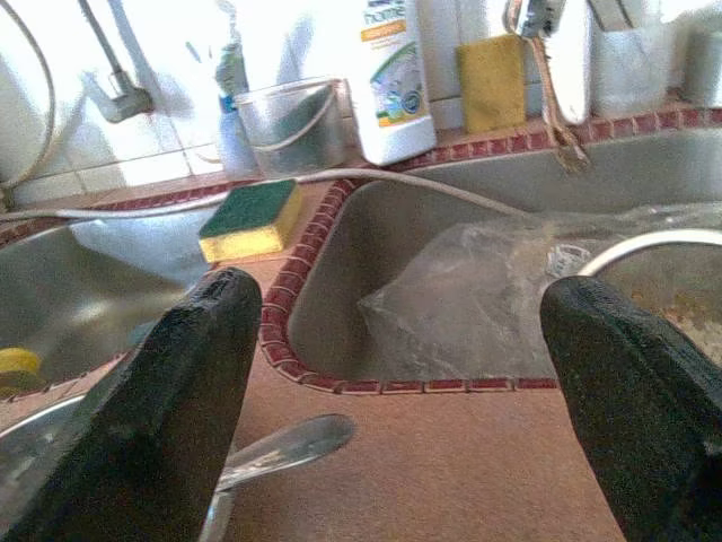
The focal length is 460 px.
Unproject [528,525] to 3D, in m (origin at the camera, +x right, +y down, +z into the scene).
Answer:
(0.053, 0.081, 0.142)

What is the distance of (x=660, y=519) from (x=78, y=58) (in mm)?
704

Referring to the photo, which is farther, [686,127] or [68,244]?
[68,244]

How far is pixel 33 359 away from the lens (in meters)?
0.503

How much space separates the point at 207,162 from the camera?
61.4cm

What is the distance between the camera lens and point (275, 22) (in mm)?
504

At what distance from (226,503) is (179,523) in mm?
86

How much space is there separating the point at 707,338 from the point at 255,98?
1.441ft

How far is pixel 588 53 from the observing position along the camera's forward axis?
41.4 cm

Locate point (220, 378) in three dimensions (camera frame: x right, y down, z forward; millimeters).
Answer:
(-24, 19, 78)

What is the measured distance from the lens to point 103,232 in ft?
1.952

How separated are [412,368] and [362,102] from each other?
0.256m

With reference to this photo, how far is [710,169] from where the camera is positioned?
41.5cm

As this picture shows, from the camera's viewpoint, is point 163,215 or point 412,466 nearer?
point 412,466

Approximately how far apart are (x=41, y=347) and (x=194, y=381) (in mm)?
668

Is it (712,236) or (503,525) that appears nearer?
(503,525)

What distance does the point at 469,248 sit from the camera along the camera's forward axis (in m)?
0.431

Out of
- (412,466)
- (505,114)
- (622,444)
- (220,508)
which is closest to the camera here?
(622,444)

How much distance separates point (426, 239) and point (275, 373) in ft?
0.970

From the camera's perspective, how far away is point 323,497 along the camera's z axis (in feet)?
0.538

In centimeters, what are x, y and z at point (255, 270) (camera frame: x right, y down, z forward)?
(-7.5, 0.2, 33.1)

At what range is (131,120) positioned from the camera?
602 mm

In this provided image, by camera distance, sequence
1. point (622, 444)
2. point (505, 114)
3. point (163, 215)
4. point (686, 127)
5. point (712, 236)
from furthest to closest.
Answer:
point (163, 215)
point (505, 114)
point (686, 127)
point (712, 236)
point (622, 444)
